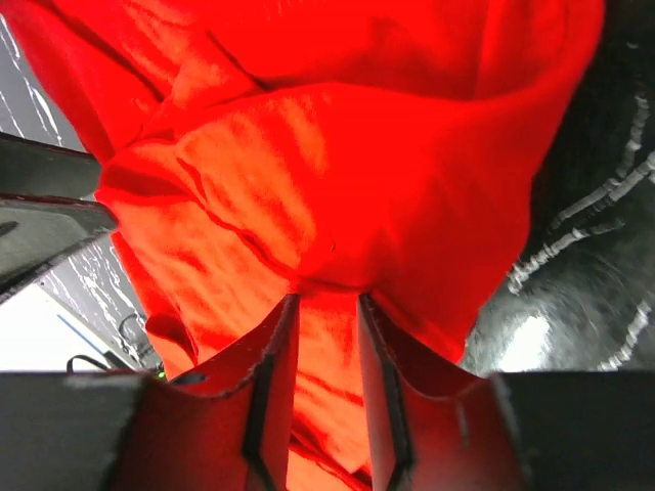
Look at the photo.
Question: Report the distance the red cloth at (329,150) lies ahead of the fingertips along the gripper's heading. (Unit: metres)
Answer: 0.008

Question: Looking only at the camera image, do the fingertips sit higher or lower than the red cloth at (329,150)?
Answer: Lower

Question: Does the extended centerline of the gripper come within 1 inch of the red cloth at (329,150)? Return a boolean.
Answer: False

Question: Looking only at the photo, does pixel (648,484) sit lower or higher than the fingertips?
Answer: Lower

